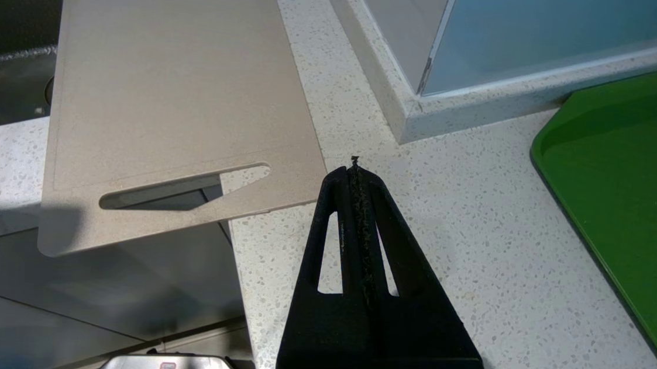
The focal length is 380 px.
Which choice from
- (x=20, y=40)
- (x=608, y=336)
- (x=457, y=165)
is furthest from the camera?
(x=20, y=40)

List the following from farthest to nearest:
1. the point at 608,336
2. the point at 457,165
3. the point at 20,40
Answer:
the point at 20,40 → the point at 457,165 → the point at 608,336

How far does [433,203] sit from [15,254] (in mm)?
454

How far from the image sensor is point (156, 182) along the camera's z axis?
1.136 ft

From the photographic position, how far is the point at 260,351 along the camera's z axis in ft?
0.922

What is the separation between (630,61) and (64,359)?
1.198 meters

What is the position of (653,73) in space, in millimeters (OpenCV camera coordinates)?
(328, -112, 393)

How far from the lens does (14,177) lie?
1.146 ft

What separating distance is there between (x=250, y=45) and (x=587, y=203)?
0.380 m

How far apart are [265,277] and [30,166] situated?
0.850 feet

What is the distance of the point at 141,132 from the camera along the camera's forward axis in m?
0.372

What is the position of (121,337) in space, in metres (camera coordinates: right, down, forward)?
(-0.491, 0.365, 0.870)

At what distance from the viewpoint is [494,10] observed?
0.923 feet

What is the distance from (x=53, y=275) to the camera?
0.479 meters

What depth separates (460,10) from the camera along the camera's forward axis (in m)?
0.271

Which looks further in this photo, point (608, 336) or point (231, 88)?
point (231, 88)

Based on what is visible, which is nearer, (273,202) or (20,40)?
(273,202)

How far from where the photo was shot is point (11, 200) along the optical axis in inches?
13.25

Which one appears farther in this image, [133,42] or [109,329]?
[109,329]

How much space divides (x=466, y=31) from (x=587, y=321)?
24.5 cm

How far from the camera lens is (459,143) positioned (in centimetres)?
37.8

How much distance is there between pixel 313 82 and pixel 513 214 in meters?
0.239

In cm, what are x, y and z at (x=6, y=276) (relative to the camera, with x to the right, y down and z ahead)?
(-39.8, 11.4, 44.9)
